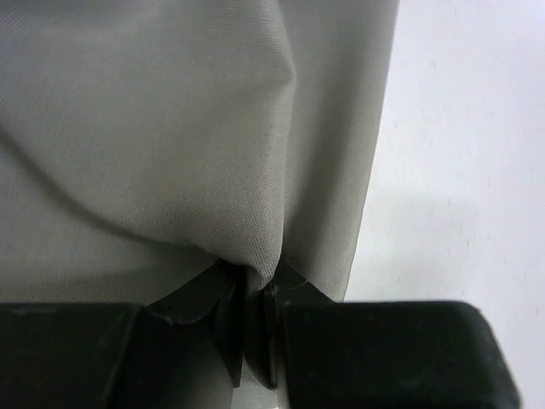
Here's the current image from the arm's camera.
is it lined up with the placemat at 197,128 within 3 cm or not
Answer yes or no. no
